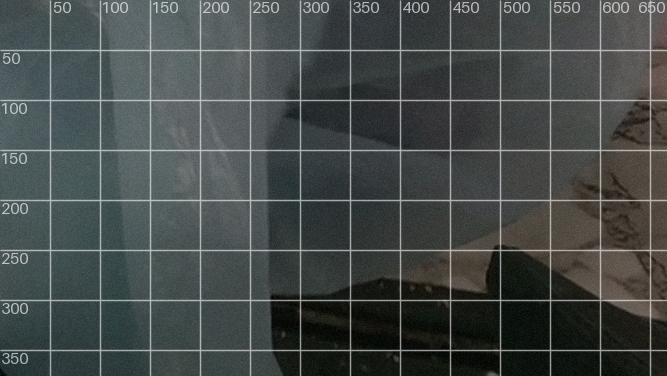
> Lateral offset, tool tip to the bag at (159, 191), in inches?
left 0.8
